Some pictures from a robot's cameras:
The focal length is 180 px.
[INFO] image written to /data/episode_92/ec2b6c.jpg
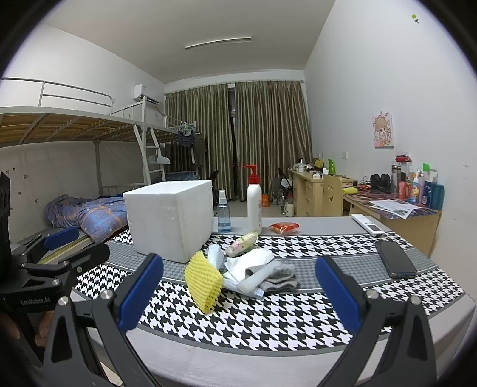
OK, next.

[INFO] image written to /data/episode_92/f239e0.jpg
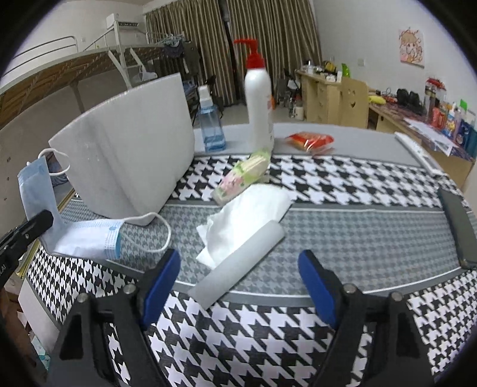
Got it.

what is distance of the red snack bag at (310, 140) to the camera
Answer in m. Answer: 0.29 meters
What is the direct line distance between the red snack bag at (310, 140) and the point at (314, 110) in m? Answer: 2.42 meters
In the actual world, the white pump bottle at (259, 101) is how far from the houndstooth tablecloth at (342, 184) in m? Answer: 0.17 meters
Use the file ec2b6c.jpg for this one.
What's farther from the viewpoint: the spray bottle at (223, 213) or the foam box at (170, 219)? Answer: The spray bottle
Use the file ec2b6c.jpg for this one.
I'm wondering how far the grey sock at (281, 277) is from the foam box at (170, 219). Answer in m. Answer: 0.24 meters
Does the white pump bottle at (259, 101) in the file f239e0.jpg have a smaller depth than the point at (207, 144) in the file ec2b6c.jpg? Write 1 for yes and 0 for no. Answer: 1
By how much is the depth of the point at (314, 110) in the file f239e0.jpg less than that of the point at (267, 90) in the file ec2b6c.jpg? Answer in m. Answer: 1.33 meters
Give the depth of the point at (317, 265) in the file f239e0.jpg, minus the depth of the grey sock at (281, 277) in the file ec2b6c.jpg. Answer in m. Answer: -0.20 meters
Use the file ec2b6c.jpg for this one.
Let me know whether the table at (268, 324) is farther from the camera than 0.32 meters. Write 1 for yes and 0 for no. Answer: 0
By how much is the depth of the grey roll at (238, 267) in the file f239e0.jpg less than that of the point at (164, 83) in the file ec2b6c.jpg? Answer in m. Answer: 3.56 meters
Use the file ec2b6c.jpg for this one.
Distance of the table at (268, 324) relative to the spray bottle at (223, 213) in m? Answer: 0.37 meters
